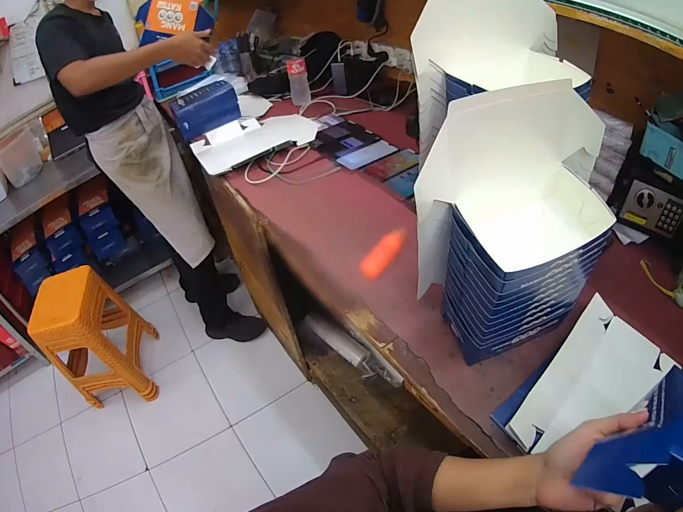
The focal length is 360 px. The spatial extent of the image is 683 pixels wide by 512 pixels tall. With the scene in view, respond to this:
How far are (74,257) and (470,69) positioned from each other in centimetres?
180.3

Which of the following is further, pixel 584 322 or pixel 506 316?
pixel 584 322

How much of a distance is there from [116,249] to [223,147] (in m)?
0.983

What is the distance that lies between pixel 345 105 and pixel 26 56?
1681 mm

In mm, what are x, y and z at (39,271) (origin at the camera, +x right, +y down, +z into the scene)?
(-1471, 99, 1274)

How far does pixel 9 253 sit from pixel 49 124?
2.330 ft

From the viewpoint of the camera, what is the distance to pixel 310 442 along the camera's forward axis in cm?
111.0

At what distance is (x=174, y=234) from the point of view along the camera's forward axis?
109.9 cm

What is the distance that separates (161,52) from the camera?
27.26 inches

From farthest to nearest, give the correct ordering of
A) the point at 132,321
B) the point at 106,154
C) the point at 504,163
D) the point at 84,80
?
the point at 132,321 → the point at 106,154 → the point at 84,80 → the point at 504,163

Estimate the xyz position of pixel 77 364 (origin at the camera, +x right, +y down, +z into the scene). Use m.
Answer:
(-1.081, 0.464, 1.120)

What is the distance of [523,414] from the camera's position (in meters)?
0.373

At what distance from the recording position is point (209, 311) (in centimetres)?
135.7

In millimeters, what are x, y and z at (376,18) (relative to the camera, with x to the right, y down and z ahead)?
(138, -903, 1136)

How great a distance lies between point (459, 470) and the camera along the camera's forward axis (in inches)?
11.04

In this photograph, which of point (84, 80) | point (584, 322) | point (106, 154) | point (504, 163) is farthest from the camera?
point (106, 154)

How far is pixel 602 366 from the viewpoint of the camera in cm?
40.6

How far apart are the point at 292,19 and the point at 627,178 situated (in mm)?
1795

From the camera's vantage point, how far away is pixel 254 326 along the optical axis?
4.798 ft

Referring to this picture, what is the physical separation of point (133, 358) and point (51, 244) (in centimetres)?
75.9

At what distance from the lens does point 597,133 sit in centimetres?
33.7

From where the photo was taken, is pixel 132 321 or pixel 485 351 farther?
pixel 132 321

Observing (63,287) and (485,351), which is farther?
(63,287)
